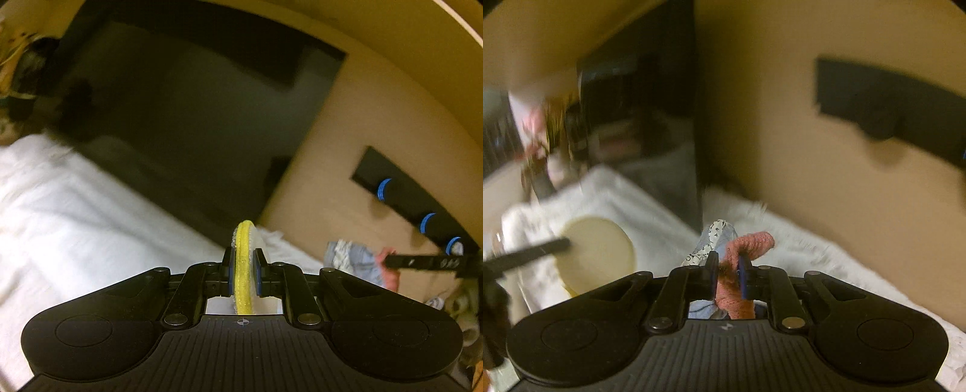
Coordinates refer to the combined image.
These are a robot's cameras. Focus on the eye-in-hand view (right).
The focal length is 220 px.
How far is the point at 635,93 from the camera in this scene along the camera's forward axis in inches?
15.20

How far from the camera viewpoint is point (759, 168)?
412 mm

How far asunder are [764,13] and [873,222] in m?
0.351

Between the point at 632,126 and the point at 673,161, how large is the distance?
0.542 ft

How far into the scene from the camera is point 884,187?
25.3 centimetres

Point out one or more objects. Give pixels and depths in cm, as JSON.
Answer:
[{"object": "soft sock", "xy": [749, 245], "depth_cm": 12.9}]

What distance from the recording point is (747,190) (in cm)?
46.3

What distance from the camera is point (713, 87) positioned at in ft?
1.289

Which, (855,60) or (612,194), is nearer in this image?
(855,60)

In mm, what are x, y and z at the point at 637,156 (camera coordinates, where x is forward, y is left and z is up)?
(480, 210, 114)

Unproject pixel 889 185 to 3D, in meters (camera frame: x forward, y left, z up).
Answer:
(0.246, -0.215, 0.028)

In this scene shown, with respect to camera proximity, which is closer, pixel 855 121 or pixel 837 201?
pixel 855 121

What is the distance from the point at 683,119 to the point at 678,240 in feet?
0.859

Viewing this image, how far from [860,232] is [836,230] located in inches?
1.72

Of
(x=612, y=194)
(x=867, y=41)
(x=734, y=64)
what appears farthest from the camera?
(x=612, y=194)

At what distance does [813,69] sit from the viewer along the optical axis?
0.244m

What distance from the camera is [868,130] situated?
0.207m

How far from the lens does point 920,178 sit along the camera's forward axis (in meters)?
0.205
